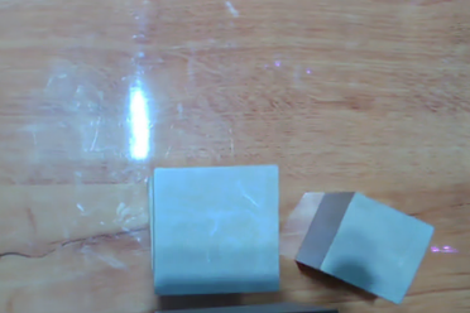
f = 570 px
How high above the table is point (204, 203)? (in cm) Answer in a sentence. Relative to the table, the height of point (204, 203) is 17.8 centimetres.
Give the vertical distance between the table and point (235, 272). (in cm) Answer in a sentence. Relative to the table, the height of point (235, 272) is 17.7 centimetres.
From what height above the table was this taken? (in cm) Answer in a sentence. The camera is 43.8 centimetres above the table.
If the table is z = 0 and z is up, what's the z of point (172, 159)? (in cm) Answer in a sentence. Measured up from the table, point (172, 159) is at 0.0 centimetres.
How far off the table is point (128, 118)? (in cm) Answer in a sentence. Relative to the table, the height of point (128, 118) is 0.0 centimetres.
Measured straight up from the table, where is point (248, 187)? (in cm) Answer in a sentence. Measured up from the table, point (248, 187) is at 17.9 centimetres.
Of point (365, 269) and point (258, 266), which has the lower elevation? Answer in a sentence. The one that's lower is point (365, 269).
